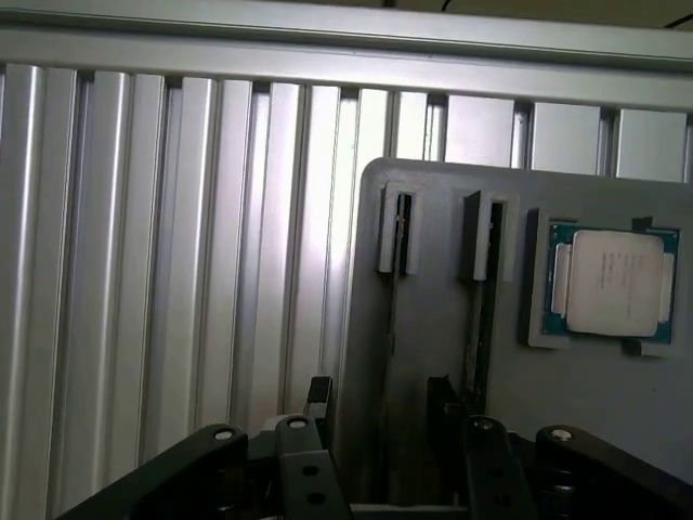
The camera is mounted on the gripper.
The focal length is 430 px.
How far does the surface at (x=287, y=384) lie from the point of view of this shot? 19.3 centimeters
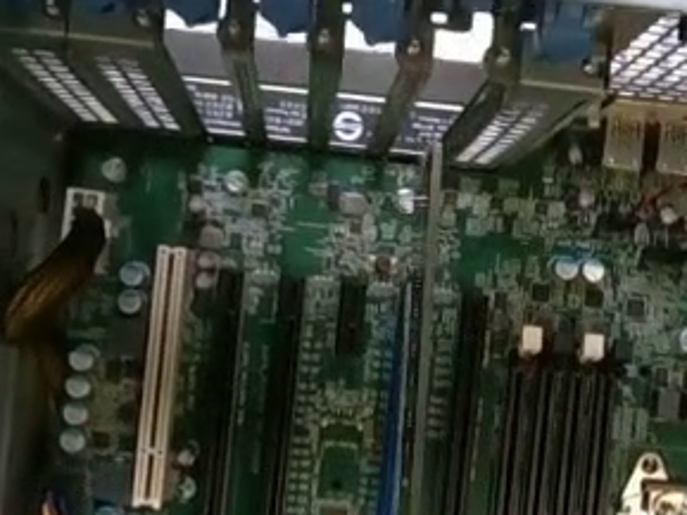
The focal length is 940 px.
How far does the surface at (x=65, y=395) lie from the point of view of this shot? 31.0 centimeters
